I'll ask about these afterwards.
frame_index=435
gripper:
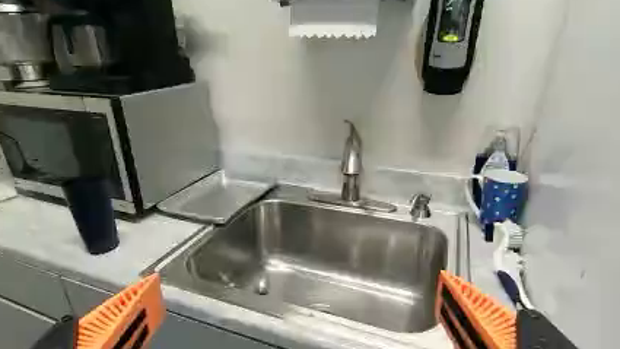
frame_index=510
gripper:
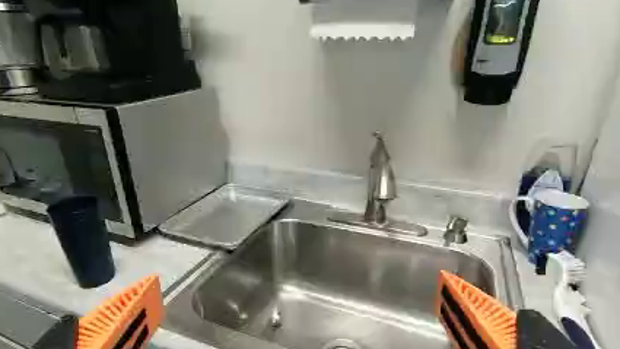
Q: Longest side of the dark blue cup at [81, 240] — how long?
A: Measured end to end, the dark blue cup at [81, 240] is approximately 6.8 inches.
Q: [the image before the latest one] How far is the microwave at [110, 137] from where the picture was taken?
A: The range from the camera to the microwave at [110, 137] is 31.1 inches.
